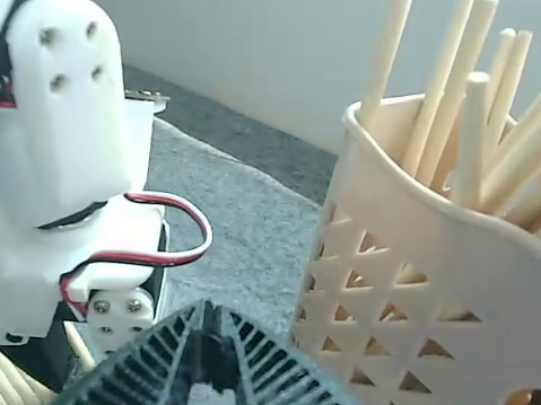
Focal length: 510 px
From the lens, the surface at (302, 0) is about 47cm away.
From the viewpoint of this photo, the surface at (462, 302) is 13cm away.
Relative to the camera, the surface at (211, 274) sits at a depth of 32cm.
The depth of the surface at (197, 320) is 12cm.
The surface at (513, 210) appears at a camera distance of 13cm.
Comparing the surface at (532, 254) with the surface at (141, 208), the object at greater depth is the surface at (141, 208).
